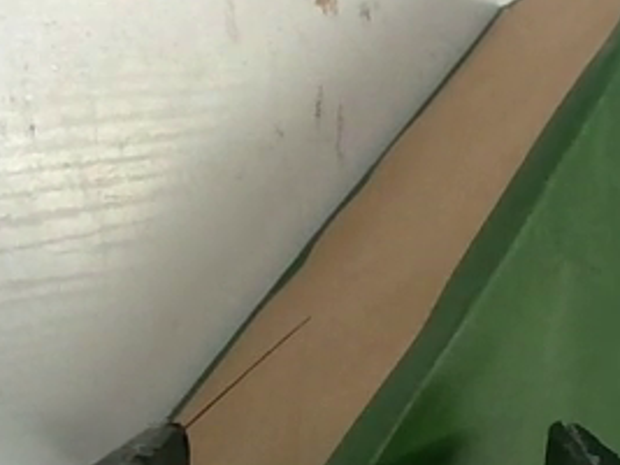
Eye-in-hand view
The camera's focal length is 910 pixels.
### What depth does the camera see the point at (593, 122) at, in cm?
18.0 cm

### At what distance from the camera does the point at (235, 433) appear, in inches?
7.8 in

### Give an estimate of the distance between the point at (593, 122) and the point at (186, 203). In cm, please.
11.2 cm

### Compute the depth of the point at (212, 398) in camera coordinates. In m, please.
0.227 m

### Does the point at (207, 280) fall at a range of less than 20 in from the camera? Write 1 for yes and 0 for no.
1

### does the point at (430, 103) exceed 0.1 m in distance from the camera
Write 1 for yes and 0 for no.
1

